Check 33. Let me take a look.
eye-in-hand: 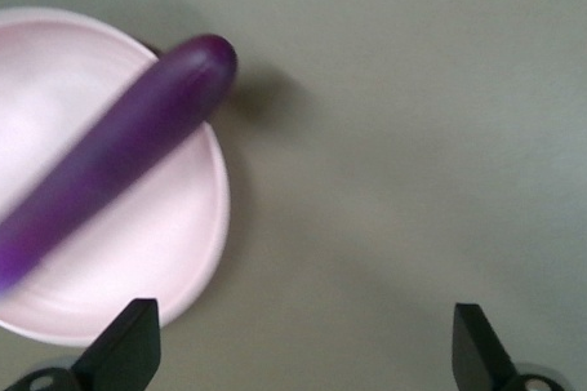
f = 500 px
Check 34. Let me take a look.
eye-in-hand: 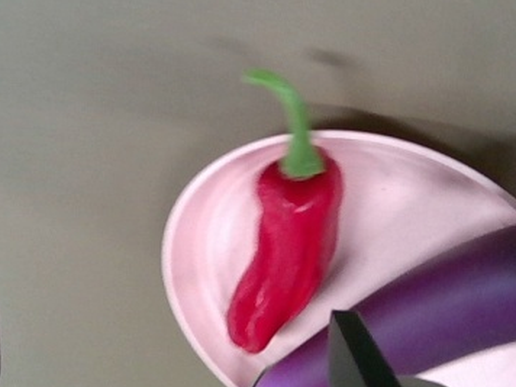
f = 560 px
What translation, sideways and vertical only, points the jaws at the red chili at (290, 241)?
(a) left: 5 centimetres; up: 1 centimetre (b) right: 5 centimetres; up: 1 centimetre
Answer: b
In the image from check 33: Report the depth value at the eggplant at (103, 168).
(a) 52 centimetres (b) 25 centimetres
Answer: b
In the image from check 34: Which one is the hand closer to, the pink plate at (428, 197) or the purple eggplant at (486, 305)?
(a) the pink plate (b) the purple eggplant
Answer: b
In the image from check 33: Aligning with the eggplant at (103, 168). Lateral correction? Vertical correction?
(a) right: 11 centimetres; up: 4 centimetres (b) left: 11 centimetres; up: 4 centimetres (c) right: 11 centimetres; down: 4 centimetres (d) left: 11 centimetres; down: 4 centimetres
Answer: b
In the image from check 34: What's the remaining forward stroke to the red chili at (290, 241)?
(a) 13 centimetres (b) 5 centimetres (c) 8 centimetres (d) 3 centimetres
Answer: c
